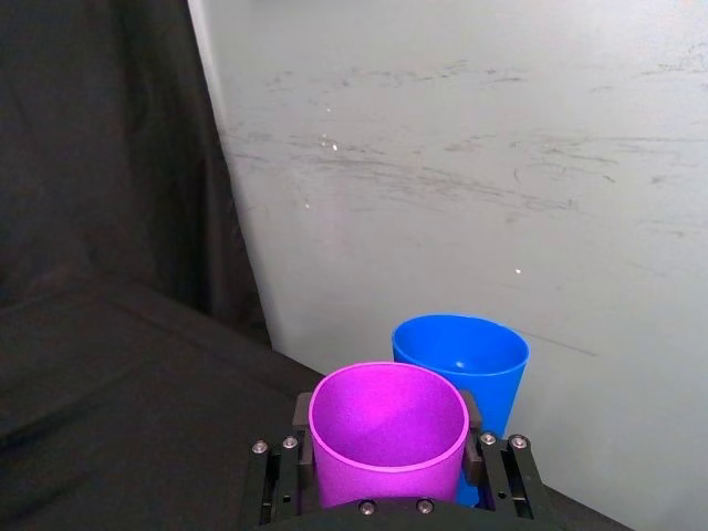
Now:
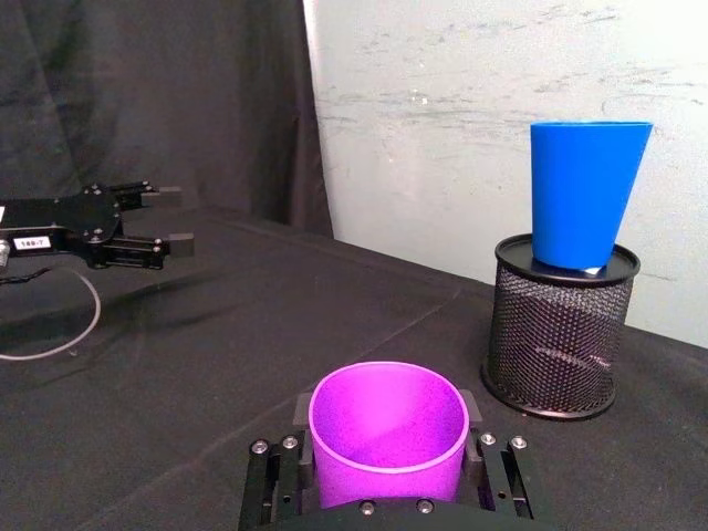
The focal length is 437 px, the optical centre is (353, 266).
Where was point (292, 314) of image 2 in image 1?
[154, 486]
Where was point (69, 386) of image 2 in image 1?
out of view
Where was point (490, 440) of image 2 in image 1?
on the gripper
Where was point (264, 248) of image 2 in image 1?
[151, 351]
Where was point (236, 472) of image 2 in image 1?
out of view
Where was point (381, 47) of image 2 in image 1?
[284, 85]
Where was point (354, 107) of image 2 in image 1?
[264, 147]
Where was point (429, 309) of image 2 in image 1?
hidden
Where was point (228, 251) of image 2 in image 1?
[108, 360]
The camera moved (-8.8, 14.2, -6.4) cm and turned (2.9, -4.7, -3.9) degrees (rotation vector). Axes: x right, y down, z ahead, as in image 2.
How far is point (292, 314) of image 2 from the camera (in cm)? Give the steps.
Match in image 1: (154, 486)
Lens distortion: small
Corrected for the turn = (154, 486) rotated by (-2.9, 4.7, 3.9) degrees = (176, 493)
Parallax in y = 493 - 314 = 179 px
Pixels from centre = 493 - 266 = 227 px
Depth = (focal length · move down - pixels from centre · move ahead) / parallax = (437 · 14.2 - 227 · (-6.4)) / 179 = (6205.4 - (-1452.8)) / 179 = 7658.2 / 179 = 42.8 cm
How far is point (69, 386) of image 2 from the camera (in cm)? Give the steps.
Match in image 1: out of view, so can't triangulate
Estimated depth ≈ 32.5 cm
